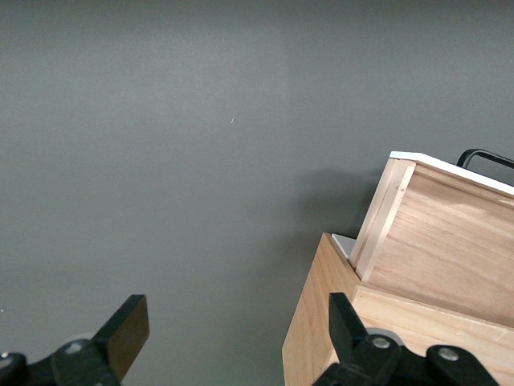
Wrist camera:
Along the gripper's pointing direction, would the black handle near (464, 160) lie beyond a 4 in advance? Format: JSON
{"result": true}
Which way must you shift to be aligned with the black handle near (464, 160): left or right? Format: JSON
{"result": "right"}
